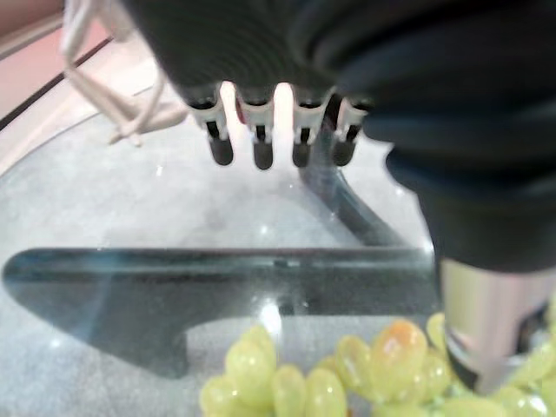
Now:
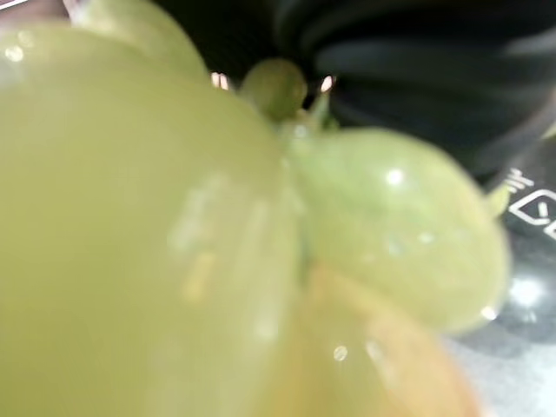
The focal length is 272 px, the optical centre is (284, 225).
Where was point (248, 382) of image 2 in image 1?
out of view
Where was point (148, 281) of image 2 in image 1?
out of view
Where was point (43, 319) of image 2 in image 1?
out of view
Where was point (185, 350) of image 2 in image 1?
out of view
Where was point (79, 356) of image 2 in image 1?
out of view
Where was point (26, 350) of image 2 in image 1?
out of view
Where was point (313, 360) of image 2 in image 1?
out of view
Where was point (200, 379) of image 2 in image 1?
out of view
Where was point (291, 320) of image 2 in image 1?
out of view
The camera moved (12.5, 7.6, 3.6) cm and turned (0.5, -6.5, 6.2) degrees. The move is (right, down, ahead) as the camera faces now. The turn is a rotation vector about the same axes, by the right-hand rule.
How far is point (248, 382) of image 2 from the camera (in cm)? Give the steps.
In image 1: out of view, so can't triangulate
Depth by eye ≈ 6.6 cm
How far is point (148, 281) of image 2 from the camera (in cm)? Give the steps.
In image 1: out of view, so can't triangulate
Depth by eye ≈ 7.0 cm
